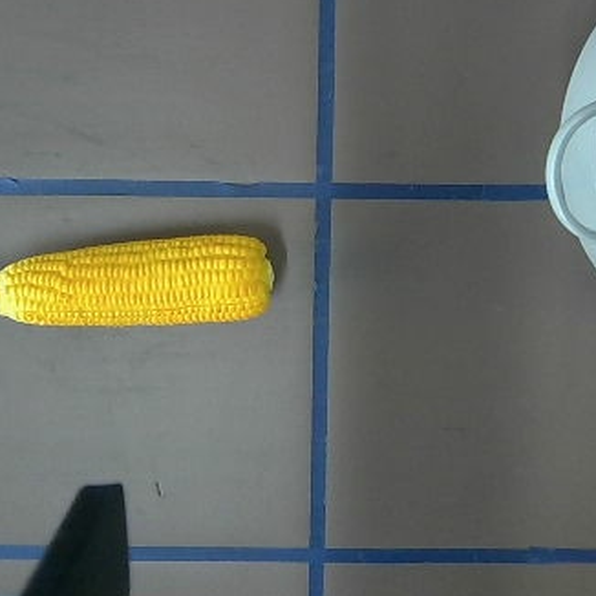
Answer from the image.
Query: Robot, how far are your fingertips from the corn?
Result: around 342 millimetres
